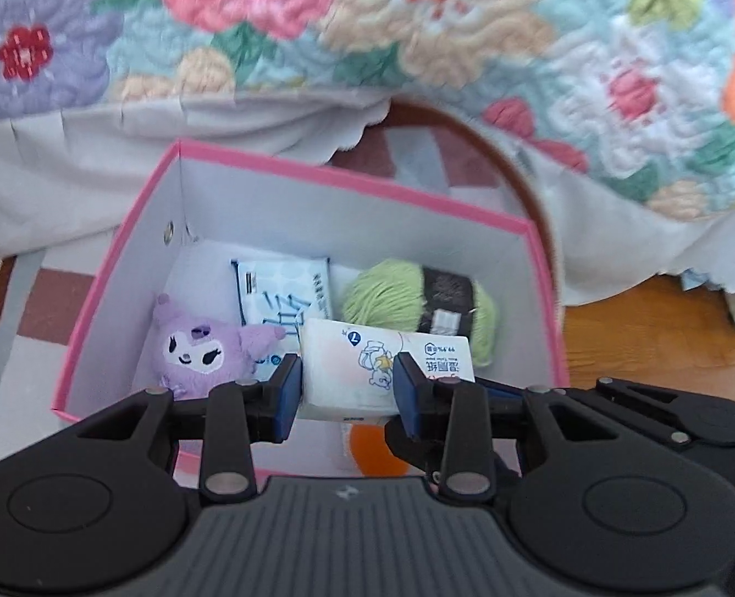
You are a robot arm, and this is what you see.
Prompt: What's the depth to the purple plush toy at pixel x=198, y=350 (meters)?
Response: I'd estimate 0.25 meters.

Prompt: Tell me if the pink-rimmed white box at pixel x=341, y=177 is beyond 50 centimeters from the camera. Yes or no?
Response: No.

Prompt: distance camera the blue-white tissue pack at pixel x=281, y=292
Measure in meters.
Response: Close to 0.32 meters.

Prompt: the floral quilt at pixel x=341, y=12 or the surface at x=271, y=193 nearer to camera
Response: That would be the floral quilt at pixel x=341, y=12.

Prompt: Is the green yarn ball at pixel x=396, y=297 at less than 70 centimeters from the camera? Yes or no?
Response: Yes.

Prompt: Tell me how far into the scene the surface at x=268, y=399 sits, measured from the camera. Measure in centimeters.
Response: About 10 centimeters.

